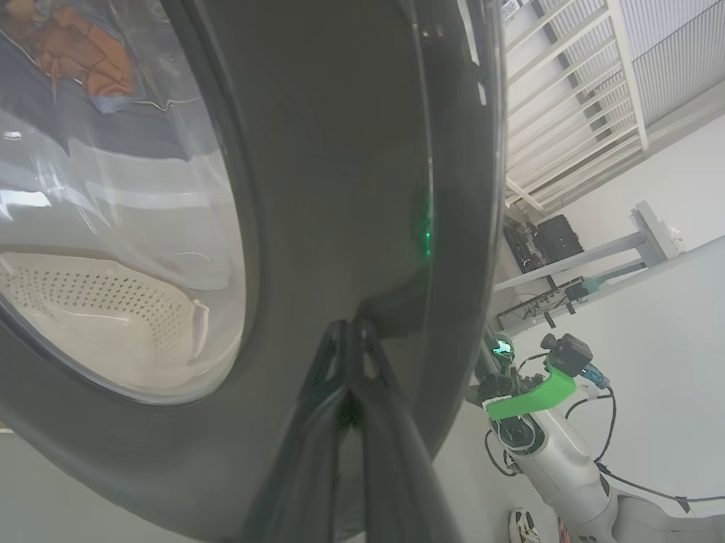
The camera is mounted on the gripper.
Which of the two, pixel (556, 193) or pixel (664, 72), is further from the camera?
pixel (556, 193)
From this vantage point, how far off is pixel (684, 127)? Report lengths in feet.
6.3 ft
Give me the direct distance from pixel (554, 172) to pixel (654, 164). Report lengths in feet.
1.7 ft
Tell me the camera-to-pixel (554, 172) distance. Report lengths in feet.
7.2 ft
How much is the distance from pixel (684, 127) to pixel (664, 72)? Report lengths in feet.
1.4 ft
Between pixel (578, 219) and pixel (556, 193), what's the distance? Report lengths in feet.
0.7 ft
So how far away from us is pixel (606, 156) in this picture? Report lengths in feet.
7.0 ft
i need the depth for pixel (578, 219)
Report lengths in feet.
7.4 ft
